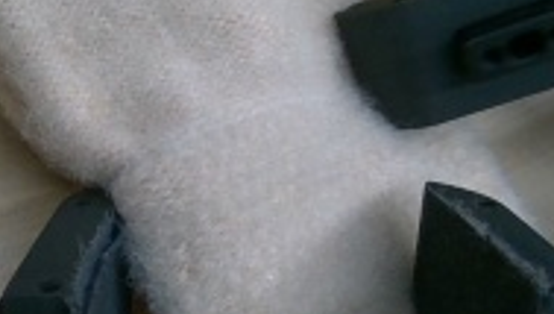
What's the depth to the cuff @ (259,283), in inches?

3.3 inches

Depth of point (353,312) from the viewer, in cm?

9.0 centimetres

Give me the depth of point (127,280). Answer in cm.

8.7 centimetres

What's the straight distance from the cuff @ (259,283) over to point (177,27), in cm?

3.8 centimetres

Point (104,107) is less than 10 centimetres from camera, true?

yes

